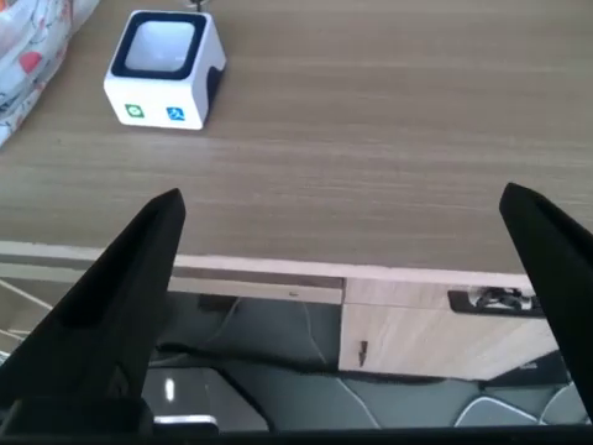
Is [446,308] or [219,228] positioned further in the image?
[446,308]

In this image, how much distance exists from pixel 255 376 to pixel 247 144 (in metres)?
0.71

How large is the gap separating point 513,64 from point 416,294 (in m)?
0.30

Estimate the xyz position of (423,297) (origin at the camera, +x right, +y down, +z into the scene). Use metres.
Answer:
(0.160, 0.094, 0.505)

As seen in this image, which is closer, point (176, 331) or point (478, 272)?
point (478, 272)

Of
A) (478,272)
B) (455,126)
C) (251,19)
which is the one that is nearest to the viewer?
(478,272)

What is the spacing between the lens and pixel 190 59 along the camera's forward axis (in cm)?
41.4

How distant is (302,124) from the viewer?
0.44m

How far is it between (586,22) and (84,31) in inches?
25.87

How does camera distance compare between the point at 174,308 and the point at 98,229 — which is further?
the point at 174,308

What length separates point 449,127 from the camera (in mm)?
433

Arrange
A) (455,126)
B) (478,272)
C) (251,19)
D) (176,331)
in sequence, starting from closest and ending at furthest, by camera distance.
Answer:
(478,272)
(455,126)
(251,19)
(176,331)

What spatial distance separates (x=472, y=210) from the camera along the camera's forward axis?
38.2 centimetres

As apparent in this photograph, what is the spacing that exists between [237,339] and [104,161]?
69.3 cm

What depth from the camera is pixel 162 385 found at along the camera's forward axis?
97.4 centimetres

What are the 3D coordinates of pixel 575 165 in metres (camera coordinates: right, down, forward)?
(0.287, -0.059, 0.406)

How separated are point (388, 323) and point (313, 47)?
1.336ft

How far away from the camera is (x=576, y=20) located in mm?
517

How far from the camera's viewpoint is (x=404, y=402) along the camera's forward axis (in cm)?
107.7

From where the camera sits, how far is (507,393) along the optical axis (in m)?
1.06

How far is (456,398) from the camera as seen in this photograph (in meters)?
1.06

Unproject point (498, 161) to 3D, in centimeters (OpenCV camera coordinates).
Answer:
(20.8, -6.3, 41.0)

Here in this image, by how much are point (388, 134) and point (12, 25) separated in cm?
41.7
